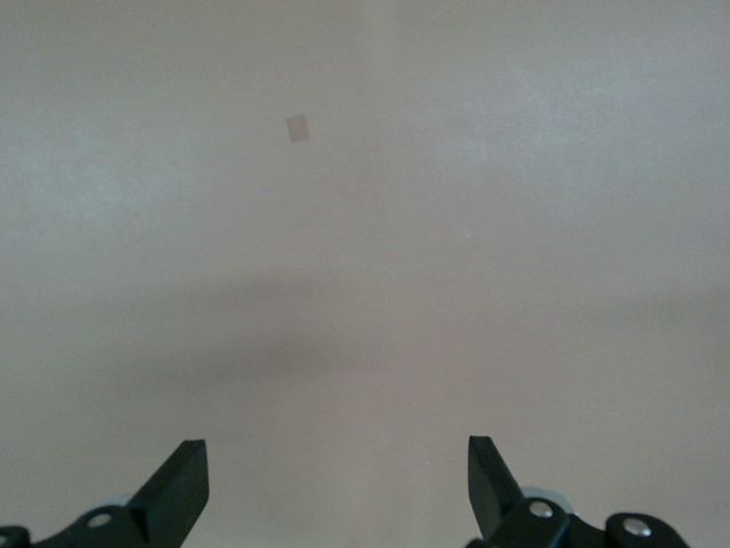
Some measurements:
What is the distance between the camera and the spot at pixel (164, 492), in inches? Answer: The estimated depth of the spot at pixel (164, 492) from the camera is 4.7 in.
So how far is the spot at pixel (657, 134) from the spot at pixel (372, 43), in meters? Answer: A straight line from the spot at pixel (657, 134) to the spot at pixel (372, 43) would be 0.350 m long.
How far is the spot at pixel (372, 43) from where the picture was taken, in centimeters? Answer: The z-distance from the camera to the spot at pixel (372, 43) is 50.5 cm.
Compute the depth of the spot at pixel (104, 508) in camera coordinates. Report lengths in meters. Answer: The spot at pixel (104, 508) lies at roughly 0.109 m from the camera.
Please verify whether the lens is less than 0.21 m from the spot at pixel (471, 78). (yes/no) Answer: No
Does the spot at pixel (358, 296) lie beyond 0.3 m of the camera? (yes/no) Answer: Yes
